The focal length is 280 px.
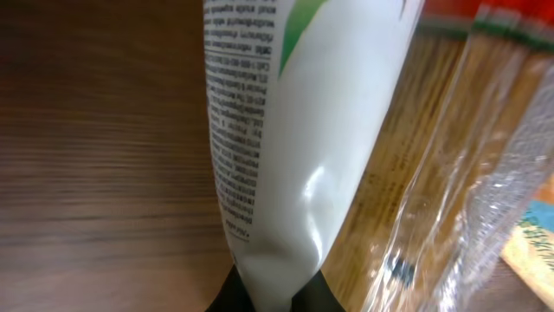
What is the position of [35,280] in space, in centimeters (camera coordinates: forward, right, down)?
(12.6, -11.0, 5.6)

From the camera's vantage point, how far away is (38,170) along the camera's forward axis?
10.9 centimetres

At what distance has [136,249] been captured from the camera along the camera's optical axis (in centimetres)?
12.9

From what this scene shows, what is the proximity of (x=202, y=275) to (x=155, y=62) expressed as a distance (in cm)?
10.1

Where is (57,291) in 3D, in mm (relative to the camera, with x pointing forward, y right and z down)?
(130, -103, 63)

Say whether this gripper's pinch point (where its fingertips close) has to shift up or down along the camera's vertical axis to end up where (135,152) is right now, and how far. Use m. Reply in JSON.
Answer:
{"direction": "up", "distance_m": 0.036}

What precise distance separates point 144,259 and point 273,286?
9.2 centimetres

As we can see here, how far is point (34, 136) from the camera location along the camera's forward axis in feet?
0.341

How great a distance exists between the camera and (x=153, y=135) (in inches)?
4.38

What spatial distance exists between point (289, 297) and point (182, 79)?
84mm

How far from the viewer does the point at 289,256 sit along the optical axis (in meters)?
0.073

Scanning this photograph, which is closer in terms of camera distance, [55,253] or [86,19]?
[86,19]

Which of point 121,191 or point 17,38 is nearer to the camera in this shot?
point 17,38

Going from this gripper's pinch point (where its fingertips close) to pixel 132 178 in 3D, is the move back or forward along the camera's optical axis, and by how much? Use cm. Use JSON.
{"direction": "forward", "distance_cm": 2.1}

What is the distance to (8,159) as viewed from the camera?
105 millimetres

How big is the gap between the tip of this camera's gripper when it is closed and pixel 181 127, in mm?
61

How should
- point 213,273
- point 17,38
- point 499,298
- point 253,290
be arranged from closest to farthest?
point 253,290 → point 17,38 → point 213,273 → point 499,298

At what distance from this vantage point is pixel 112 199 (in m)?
0.118

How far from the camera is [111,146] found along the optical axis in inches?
4.33

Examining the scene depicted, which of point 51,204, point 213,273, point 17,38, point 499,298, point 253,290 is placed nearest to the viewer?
point 253,290

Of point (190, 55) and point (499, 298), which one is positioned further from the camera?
point (499, 298)

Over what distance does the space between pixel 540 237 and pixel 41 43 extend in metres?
0.266

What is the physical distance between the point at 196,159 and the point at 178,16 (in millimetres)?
54

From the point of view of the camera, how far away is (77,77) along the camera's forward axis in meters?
0.099

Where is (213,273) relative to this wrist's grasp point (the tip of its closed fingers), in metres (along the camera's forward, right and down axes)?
(0.046, -0.032, 0.025)

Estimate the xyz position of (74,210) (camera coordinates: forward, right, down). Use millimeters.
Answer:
(117, -86, 22)

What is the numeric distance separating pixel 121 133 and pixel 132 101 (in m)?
0.013
